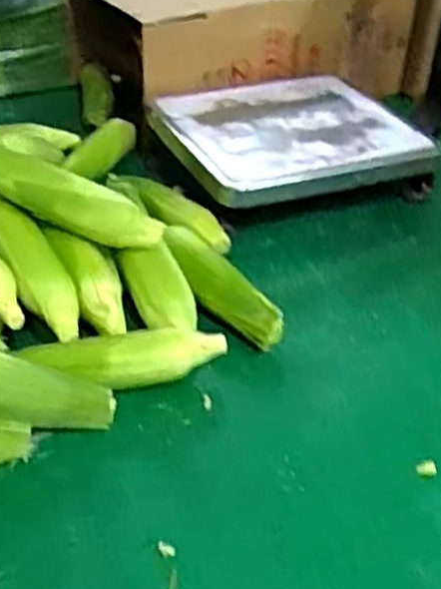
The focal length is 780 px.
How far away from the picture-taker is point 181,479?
709 mm

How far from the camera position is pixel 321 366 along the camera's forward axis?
0.83 metres

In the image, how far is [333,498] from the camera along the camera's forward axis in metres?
0.70

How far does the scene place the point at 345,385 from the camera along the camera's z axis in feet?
2.66

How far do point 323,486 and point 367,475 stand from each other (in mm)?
45

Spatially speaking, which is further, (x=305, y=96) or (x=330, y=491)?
(x=305, y=96)

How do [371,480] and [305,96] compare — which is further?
[305,96]

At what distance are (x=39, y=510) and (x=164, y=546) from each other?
113 millimetres

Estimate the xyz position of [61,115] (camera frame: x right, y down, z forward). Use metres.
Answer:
(-0.293, -0.330, 1.433)

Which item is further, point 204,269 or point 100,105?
point 100,105

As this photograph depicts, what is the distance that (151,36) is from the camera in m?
1.10

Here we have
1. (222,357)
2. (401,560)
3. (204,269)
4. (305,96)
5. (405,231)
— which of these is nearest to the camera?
(401,560)

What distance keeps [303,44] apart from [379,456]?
743 mm

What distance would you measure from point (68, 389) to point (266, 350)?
219 mm

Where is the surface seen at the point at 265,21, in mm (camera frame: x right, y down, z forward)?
(67, -403, 1149)

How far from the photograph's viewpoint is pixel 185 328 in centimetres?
78.9

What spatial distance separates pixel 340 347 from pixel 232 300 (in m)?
0.13

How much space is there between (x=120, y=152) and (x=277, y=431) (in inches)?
22.36

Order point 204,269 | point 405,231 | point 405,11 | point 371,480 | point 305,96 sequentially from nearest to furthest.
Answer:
point 371,480 < point 204,269 < point 405,231 < point 305,96 < point 405,11

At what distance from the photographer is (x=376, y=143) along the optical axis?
102.0cm

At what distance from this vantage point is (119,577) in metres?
0.62

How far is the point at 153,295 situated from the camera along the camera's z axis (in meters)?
0.84

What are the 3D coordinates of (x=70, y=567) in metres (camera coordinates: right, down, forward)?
(-0.120, 0.218, 0.625)
